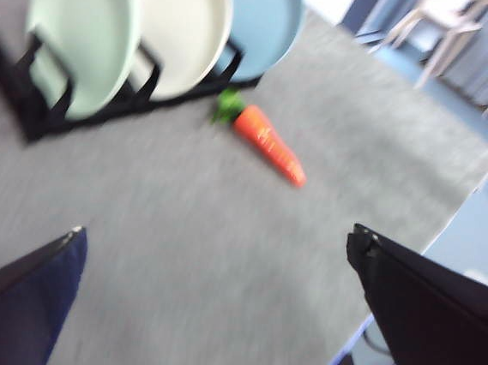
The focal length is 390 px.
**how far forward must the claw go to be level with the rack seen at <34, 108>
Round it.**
approximately 33 centimeters

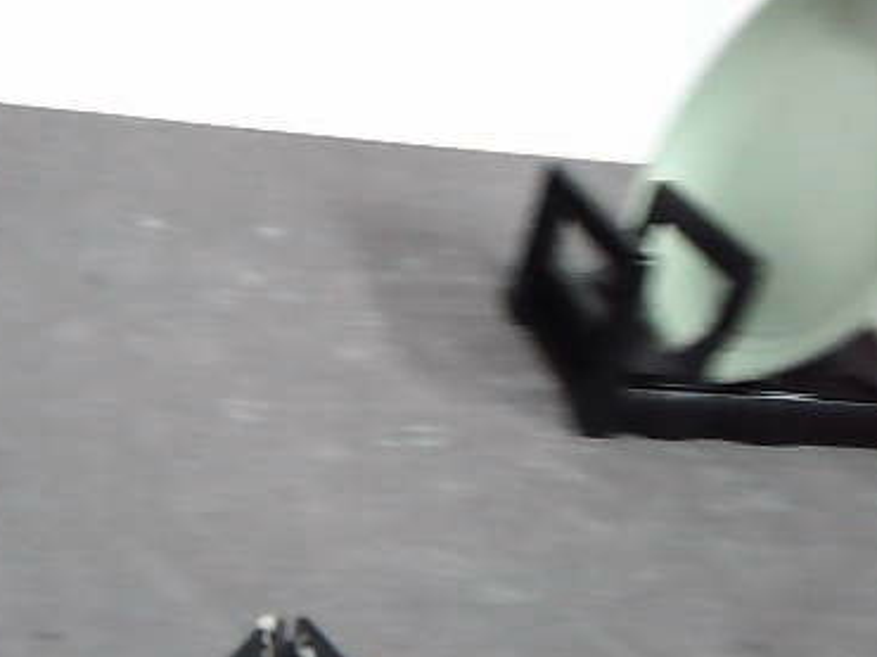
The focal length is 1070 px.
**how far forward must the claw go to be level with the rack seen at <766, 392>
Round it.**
approximately 32 centimeters

